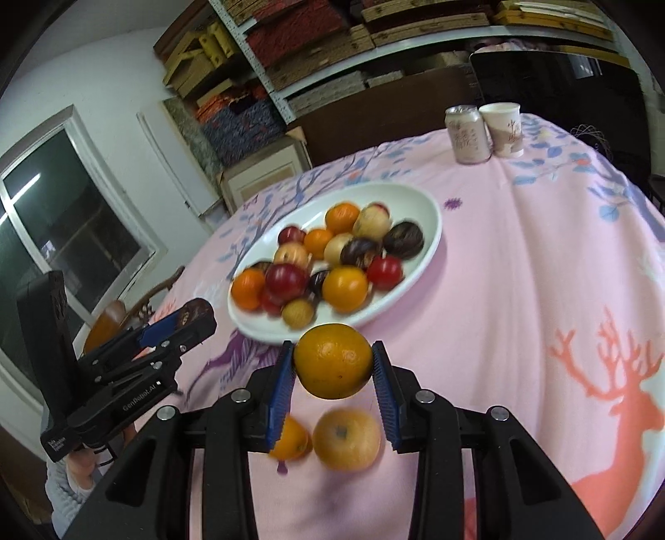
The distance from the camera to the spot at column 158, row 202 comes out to 113.4 cm.
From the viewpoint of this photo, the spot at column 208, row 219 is 143.0 cm away.
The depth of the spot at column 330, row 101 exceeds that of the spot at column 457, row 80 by 29.5 cm.
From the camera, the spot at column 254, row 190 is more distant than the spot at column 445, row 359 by 118.6 cm.
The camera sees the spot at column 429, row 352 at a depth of 17.2 cm.
